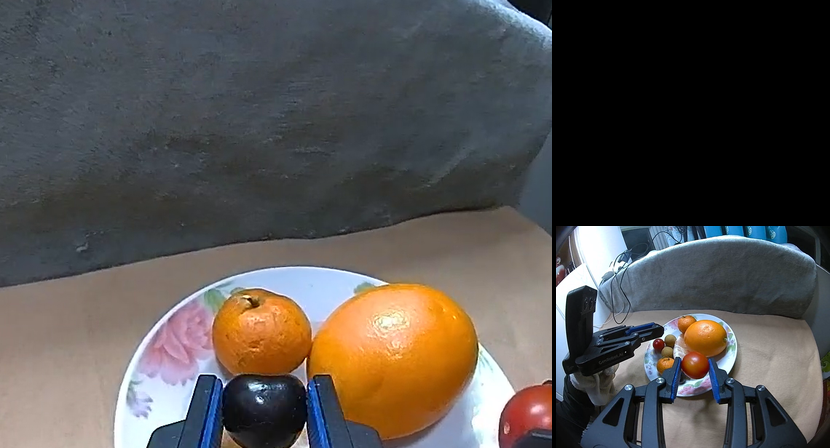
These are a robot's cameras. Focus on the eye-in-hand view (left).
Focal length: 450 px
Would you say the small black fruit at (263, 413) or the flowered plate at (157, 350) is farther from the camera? flowered plate
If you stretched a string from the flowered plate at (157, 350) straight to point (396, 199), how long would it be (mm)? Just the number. 214
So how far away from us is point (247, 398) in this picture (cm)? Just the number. 10.9
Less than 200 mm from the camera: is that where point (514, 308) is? No
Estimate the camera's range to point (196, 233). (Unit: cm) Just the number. 25.6
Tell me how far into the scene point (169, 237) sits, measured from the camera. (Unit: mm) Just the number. 248
